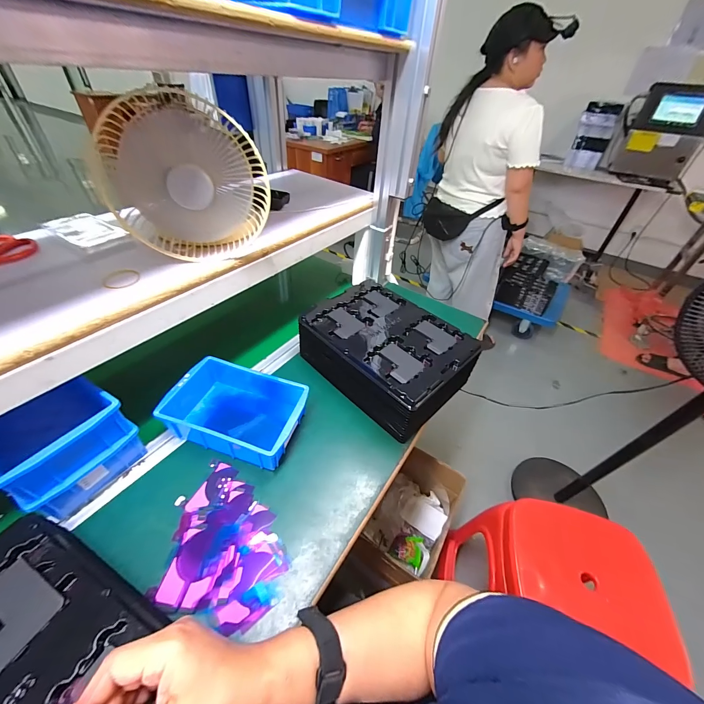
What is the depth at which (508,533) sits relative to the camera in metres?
0.681

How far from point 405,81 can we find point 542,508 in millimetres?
919

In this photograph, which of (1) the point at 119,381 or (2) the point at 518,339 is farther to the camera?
(2) the point at 518,339

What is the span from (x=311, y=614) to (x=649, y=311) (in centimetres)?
278.9

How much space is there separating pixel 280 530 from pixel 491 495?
122.2cm

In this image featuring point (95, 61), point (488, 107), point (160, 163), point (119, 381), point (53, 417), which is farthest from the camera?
point (488, 107)

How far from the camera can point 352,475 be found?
475 millimetres

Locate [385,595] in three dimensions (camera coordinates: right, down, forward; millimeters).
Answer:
(37, 267, 335)

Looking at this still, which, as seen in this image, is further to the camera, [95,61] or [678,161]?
[678,161]

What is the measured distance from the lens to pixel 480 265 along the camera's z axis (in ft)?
4.537

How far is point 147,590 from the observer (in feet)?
1.135

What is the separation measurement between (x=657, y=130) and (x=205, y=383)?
9.421 feet

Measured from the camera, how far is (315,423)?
1.728 ft

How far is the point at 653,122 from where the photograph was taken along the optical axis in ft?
6.119

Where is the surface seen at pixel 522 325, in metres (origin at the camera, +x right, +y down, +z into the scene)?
(1.024, -0.159, 1.837)

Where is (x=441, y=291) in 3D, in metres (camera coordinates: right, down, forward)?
(0.477, -0.319, 1.618)

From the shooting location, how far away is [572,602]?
1.952ft

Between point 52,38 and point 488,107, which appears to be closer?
point 52,38

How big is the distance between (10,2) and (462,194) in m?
1.312

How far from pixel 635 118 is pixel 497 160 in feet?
5.450

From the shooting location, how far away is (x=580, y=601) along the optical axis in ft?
1.950

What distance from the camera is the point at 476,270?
4.592 feet

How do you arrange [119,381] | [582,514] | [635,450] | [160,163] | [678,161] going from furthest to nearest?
[678,161] > [635,450] > [582,514] > [119,381] > [160,163]
